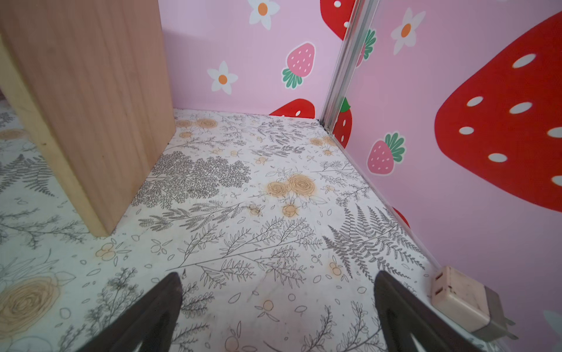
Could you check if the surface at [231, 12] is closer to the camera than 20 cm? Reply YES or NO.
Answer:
NO
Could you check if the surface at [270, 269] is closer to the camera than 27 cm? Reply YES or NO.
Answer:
YES
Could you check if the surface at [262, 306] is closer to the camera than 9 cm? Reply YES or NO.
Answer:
NO
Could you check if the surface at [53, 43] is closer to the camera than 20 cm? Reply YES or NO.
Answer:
YES
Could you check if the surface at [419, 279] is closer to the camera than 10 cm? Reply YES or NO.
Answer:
NO
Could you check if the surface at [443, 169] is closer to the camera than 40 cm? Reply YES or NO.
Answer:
YES
